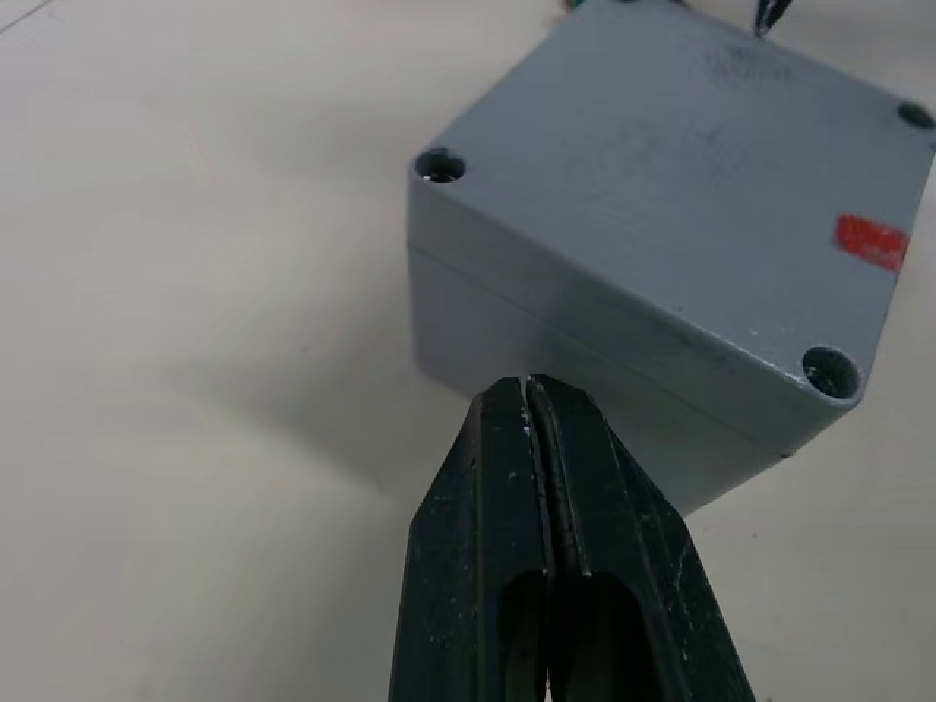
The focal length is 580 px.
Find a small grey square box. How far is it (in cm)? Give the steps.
Pixel: (664, 223)
Opposite edges: (428, 149), (876, 341)
Apparent span = sqrt((876 - 428)^2 + (341 - 149)^2) = 487 px
Real span: about 6.8 cm
Distance from the camera = focal length * real span / apparent span = 580 * 6.8 / 487 = 8.1 cm
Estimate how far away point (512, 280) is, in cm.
8.8
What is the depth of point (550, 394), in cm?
8.4
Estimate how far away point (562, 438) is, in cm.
7.3
